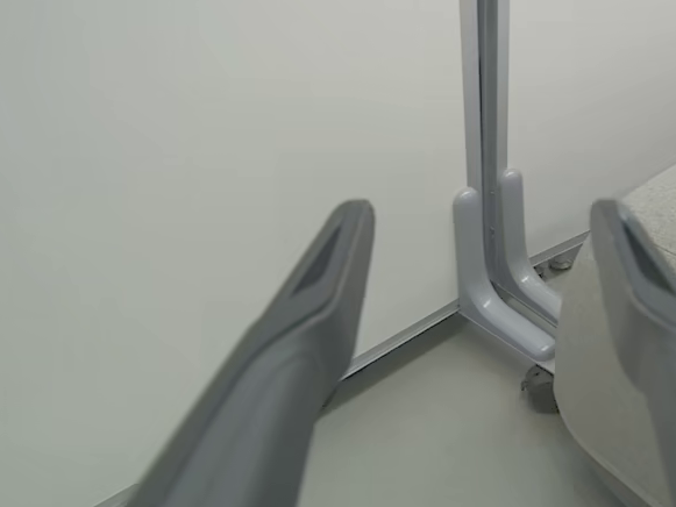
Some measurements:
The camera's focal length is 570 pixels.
- Range to the grey upright post located at x=488, y=127? Roughly is fine.
- around 679 mm
- Need to know if pixel x=314, y=134 is further from the camera than pixel x=61, y=37.
- yes
- How much is the distance from pixel x=176, y=229 to the grey upright post located at x=488, y=127? Roughly is fine.
- around 367 mm
- Is pixel x=92, y=456 in front of pixel x=31, y=149, as seen from the camera?
- no
- Compute the depth of pixel x=176, y=229 in camera coordinates. Roughly is fine.
- around 555 mm
- How far does the camera sit from pixel x=614, y=486? Roughly is fine.
- around 498 mm
- What's the depth to pixel x=12, y=326? Roughly is fine.
- around 529 mm
- how far pixel x=614, y=486 from pixel x=31, y=149
Roughly is fine.
- around 553 mm
